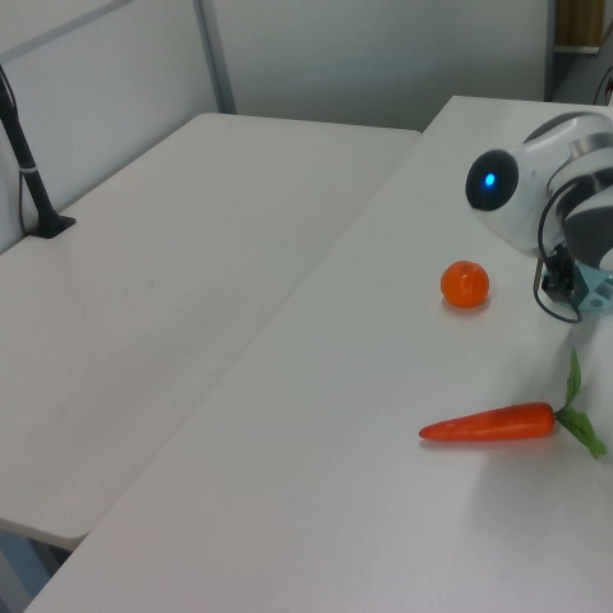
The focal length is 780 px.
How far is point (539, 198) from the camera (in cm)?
86.6
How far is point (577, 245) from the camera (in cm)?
83.2
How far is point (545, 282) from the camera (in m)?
1.053
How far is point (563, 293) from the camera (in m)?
1.068
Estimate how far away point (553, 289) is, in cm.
105.1
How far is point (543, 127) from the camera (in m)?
0.887
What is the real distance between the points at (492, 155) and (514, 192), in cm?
5.1
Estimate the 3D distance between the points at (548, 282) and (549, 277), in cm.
0.8
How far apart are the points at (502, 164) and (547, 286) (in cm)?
26.2
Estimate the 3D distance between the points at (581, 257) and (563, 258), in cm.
18.0
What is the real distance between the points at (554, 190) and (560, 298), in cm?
26.4
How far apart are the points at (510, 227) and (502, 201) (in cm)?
5.1
